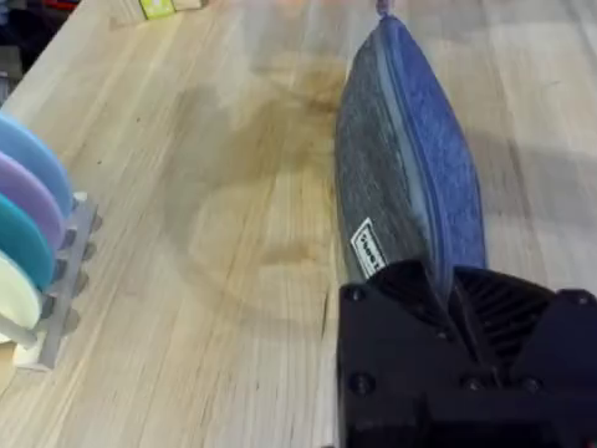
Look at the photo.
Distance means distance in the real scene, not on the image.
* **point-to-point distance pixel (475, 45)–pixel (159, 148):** 0.30 m
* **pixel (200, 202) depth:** 0.34 m
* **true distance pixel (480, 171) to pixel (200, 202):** 0.21 m
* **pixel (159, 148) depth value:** 0.38 m
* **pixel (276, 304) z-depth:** 0.28 m
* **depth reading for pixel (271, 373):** 0.26 m
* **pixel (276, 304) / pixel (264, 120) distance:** 0.18 m
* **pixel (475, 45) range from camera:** 0.42 m
